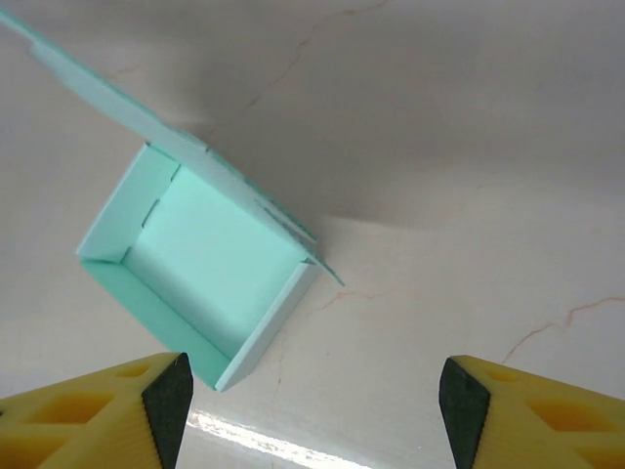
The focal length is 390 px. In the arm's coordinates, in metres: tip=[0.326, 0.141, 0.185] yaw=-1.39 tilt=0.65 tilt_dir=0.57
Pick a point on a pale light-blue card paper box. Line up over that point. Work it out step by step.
Pale light-blue card paper box: at (191, 248)
Going straight down, the gripper lands at: (385, 317)
Error right in the image ≈ -0.150 m
Error up in the image ≈ 0.049 m
Image right, in the arm's axes = (cos(yaw), sin(yaw)) = (cos(-1.39), sin(-1.39)) = (0.180, -0.984)
Image up, in the arm's axes = (-sin(yaw), cos(yaw)) = (0.984, 0.180)
Move = error right × image right + error up × image up = -0.150 × (0.180, -0.984) + 0.049 × (0.984, 0.180) = (0.021, 0.156) m
Target = tip + move = (0.326, 0.141) + (0.021, 0.156) = (0.347, 0.297) m
Length of the move = √(0.021² + 0.156²) = 0.157 m
Lined up before the move (within 0.02 m)? 0.157 ≥ 0.02, so no
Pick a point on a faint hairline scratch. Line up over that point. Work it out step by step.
Faint hairline scratch: at (573, 312)
Going straight down, the gripper lands at: (385, 317)
Error right in the image ≈ 0.111 m
Error up in the image ≈ 0.007 m
Image right, in the arm's axes = (cos(yaw), sin(yaw)) = (cos(-1.39), sin(-1.39)) = (0.180, -0.984)
Image up, in the arm's axes = (-sin(yaw), cos(yaw)) = (0.984, 0.180)
Move = error right × image right + error up × image up = 0.111 × (0.180, -0.984) + 0.007 × (0.984, 0.180) = (0.027, -0.108) m
Target = tip + move = (0.326, 0.141) + (0.027, -0.108) = (0.353, 0.033) m
Length of the move = √(0.027² + (-0.108)²) = 0.111 m
Lined up before the move (within 0.02 m)? 0.111 ≥ 0.02, so no
